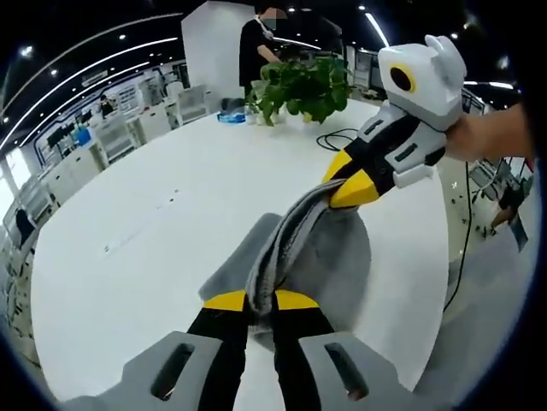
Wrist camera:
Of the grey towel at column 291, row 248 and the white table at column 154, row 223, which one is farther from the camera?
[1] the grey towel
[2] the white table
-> 2
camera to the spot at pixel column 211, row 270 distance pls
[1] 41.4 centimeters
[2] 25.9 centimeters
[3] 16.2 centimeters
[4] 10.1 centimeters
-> 2
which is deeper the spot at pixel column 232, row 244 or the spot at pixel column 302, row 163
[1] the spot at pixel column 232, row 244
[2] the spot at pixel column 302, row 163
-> 2
